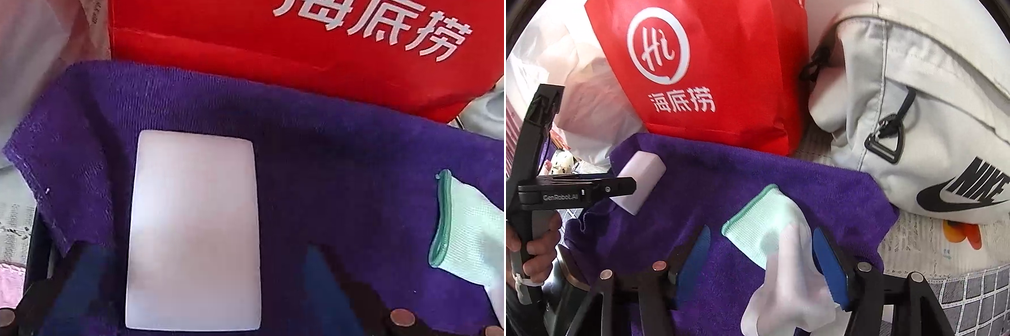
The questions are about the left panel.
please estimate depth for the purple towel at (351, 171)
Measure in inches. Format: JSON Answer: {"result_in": 7.3}
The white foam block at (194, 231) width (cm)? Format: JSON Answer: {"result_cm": 5.0}
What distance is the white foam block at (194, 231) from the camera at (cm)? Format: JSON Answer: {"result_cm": 13.0}
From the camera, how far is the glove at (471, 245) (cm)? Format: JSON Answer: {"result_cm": 17.2}
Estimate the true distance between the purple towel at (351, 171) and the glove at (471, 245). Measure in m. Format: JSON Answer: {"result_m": 0.103}
